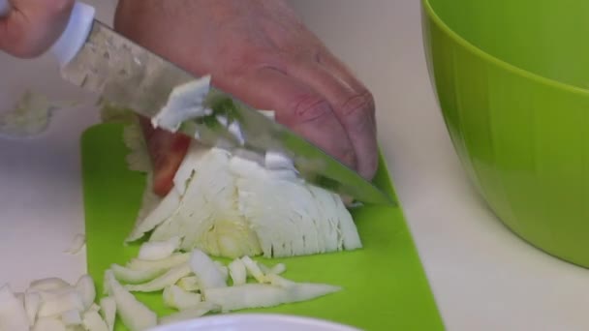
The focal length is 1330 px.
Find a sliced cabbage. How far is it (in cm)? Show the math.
Location: (249, 209)
Opposite edges: (164, 199), (354, 225)
Apparent size = sqrt((354 - 164)^2 + (225 - 199)^2) = 192 px
Physical size: about 10.5 cm
Distance = focal length * physical size / apparent size = 1330 * 10.5 / 192 = 72.7 cm
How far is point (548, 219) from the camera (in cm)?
68.1
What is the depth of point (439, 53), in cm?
69.3
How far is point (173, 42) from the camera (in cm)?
74.6
